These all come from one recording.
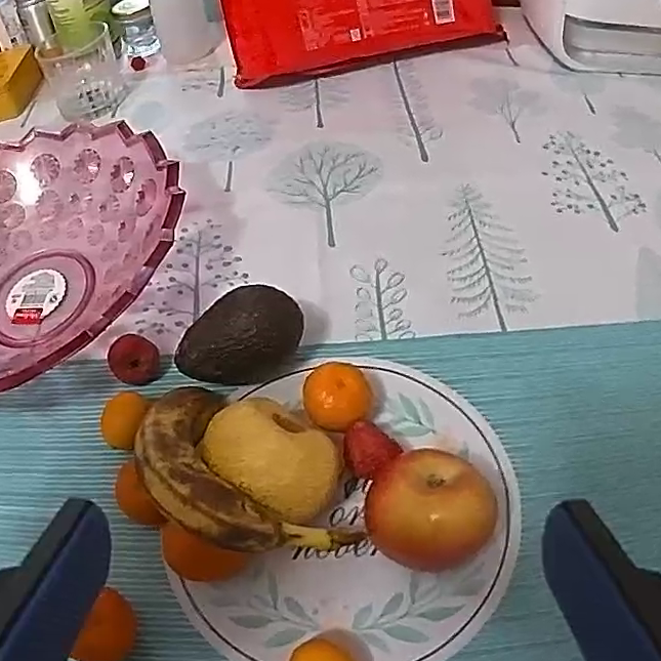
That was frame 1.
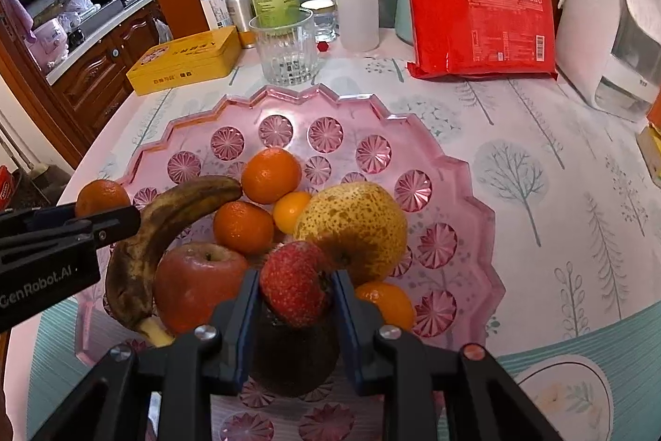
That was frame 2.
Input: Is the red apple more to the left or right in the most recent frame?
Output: Left.
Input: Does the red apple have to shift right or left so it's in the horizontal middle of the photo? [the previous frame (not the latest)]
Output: Left.
